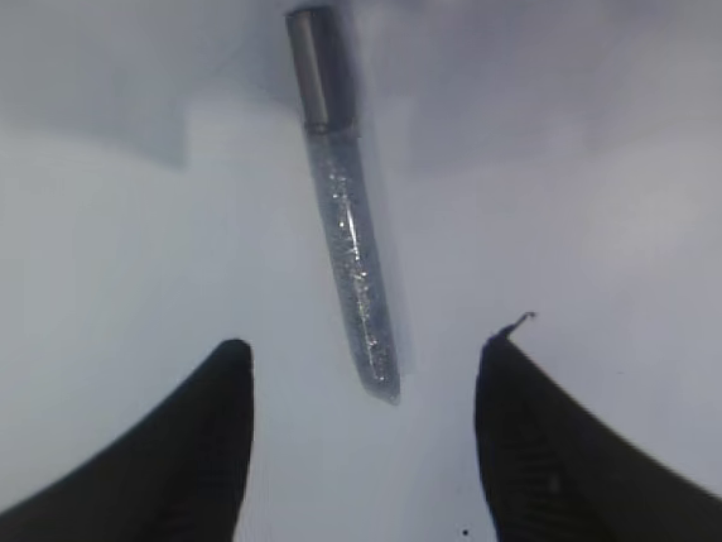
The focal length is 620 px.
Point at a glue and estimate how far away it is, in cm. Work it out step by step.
Location: (347, 252)
Edge pixels: (319, 209), (368, 201)
Span in the image = sqrt((368 - 319)^2 + (209 - 201)^2) = 50 px
True span: about 1.6 cm
Distance from the camera = focal length * true span / span in the image = 620 * 1.6 / 50 = 19.8 cm
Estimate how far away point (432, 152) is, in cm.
19.2
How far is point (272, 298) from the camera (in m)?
0.199
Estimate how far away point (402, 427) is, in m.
0.228
